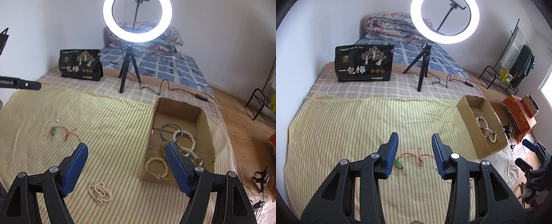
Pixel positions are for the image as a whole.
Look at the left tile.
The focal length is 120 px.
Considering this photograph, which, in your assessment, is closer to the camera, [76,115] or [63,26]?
[76,115]

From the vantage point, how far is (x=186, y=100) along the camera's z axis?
1.749ft

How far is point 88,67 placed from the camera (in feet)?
1.71

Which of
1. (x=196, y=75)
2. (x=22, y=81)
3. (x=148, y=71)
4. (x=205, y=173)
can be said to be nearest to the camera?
(x=205, y=173)

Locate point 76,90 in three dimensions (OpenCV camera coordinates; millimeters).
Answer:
(-256, -90, 470)

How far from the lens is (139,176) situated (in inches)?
9.97

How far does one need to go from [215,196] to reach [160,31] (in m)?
0.54

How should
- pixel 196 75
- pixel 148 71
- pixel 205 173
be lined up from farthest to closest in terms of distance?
1. pixel 196 75
2. pixel 148 71
3. pixel 205 173

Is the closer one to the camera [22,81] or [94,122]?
[22,81]

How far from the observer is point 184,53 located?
146.6cm

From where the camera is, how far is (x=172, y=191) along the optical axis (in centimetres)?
23.7

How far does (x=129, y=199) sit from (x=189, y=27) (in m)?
1.75

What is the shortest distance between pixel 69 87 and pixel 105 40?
0.93 meters

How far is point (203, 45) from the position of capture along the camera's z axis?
1.31m

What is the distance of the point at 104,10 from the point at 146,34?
19.3 centimetres

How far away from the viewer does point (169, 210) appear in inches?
7.94

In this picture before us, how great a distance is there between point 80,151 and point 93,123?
0.904 feet

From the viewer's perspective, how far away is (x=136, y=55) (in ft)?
3.35

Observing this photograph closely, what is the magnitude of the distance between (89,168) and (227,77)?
6.572 ft

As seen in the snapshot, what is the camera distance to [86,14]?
68.2cm

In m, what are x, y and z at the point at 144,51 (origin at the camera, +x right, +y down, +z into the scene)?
(0.076, -0.605, 1.133)

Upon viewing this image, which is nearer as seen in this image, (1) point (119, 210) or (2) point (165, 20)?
(1) point (119, 210)

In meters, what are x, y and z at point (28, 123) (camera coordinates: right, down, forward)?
(-0.367, 0.043, 0.298)
